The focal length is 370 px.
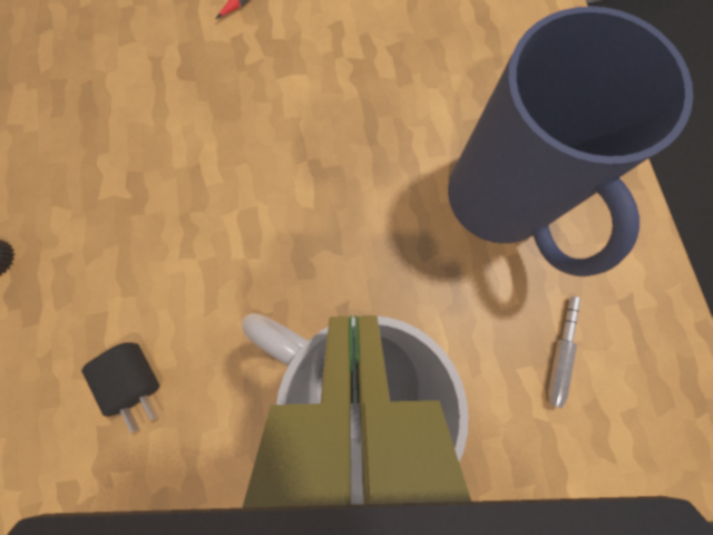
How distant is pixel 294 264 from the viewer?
9.91 inches

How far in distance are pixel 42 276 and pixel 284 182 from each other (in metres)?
0.18

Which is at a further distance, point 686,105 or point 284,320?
point 284,320

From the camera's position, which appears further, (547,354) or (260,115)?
(260,115)

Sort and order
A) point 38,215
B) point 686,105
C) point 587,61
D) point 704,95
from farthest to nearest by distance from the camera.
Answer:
point 704,95 → point 38,215 → point 587,61 → point 686,105

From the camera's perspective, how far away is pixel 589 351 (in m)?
0.24

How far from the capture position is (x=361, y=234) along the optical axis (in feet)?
0.84

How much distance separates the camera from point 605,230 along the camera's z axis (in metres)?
0.25

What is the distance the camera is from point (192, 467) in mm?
225

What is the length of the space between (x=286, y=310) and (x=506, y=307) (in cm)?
14.4

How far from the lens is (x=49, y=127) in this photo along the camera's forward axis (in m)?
0.28

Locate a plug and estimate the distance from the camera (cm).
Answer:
[564, 358], 22.6 cm

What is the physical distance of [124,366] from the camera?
8.54 inches

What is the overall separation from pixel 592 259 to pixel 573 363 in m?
0.08

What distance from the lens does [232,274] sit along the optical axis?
0.823 ft

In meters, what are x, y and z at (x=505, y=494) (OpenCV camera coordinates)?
(0.088, 0.134, 0.220)

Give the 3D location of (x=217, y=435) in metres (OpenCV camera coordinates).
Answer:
(-0.085, 0.103, 0.229)

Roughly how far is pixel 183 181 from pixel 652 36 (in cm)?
27.4

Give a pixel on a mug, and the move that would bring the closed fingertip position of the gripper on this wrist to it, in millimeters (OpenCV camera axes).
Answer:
[584,106], offset (126, -112, 77)
